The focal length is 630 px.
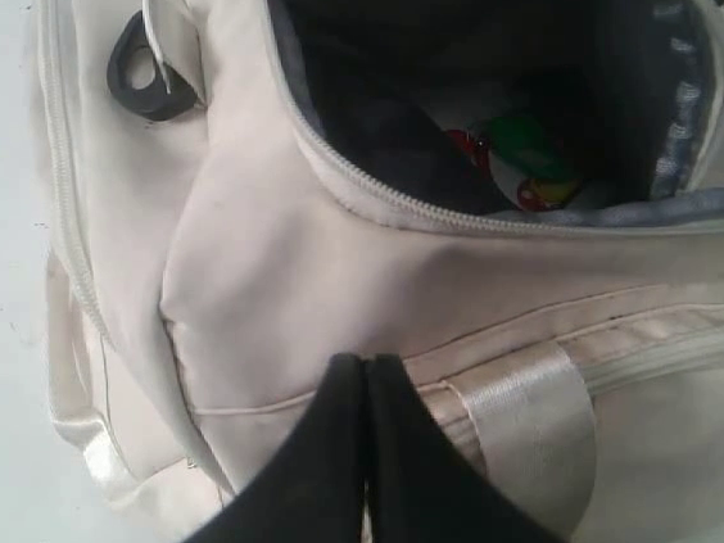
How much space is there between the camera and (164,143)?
199 millimetres

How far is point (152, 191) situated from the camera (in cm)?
18.8

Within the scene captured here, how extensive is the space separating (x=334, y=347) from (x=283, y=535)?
93 mm

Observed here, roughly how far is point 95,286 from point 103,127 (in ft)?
0.17

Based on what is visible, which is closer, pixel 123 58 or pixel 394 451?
pixel 394 451

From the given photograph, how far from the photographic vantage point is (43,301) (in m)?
0.34

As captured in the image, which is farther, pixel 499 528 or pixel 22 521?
pixel 22 521

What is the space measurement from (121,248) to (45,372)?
177 mm

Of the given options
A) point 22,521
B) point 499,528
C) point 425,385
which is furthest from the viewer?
point 22,521

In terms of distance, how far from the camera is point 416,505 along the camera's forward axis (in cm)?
7.2

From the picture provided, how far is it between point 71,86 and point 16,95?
264 millimetres

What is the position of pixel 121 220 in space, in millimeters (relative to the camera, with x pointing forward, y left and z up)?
(182, 70, 15)

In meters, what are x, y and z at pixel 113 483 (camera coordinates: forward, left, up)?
(0.287, 0.110, -0.093)

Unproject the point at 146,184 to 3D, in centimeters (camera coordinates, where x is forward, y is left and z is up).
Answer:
(18.9, 6.5, 2.6)

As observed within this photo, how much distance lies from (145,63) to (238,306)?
0.10m

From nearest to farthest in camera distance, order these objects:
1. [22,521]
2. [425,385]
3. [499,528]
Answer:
[499,528] → [425,385] → [22,521]

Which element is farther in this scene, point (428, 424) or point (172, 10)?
point (172, 10)

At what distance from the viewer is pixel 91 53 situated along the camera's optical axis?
210 millimetres

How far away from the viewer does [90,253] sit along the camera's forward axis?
18.3cm

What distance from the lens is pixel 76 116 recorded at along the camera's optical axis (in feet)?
0.66

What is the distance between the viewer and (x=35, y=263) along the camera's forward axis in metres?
0.36

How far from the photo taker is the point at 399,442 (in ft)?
0.28

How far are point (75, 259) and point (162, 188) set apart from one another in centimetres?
3.2
